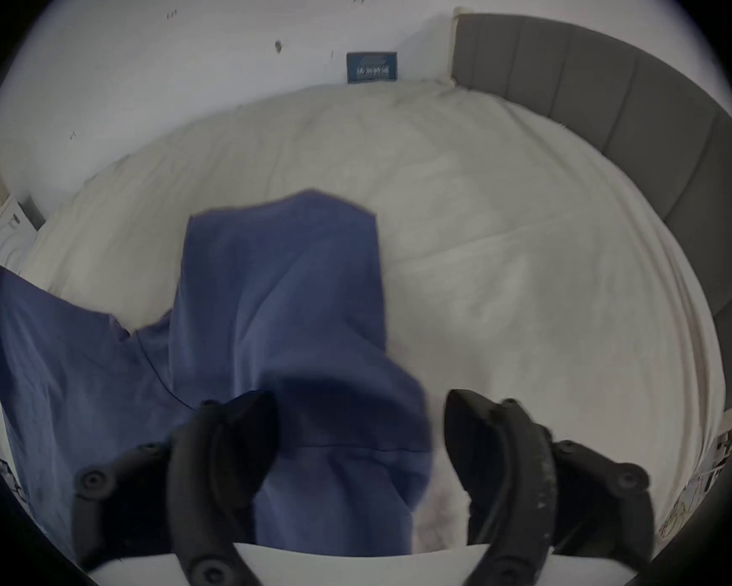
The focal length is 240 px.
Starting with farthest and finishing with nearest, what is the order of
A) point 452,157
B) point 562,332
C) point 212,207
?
point 452,157, point 212,207, point 562,332

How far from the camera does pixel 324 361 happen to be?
120 mm

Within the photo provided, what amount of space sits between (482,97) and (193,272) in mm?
660

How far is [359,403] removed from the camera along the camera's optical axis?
11.7cm

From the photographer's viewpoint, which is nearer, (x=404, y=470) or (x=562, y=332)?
(x=404, y=470)

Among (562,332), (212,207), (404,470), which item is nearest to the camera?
(404,470)

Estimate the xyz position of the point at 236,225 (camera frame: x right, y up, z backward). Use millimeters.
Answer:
(-105, 54, -170)

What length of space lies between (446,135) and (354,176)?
0.536 feet

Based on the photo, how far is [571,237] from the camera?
16.4 cm

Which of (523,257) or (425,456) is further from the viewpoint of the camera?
(523,257)

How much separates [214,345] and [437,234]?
0.171m

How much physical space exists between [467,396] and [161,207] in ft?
1.171

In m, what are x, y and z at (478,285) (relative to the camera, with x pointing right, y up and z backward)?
(0.074, 0.005, -0.146)

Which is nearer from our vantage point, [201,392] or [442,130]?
[201,392]

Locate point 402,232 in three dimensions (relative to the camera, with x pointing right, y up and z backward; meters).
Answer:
(0.026, 0.044, -0.170)

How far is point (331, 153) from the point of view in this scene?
0.237 meters

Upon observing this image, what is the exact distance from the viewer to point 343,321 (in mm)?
139

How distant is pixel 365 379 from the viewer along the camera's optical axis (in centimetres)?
11.8

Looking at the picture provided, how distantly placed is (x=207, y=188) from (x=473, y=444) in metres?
0.326

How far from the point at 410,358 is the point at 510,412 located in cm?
6.5

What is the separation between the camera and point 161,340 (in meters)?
0.129

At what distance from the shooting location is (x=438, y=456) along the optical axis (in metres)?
0.099

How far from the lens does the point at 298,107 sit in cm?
37.9
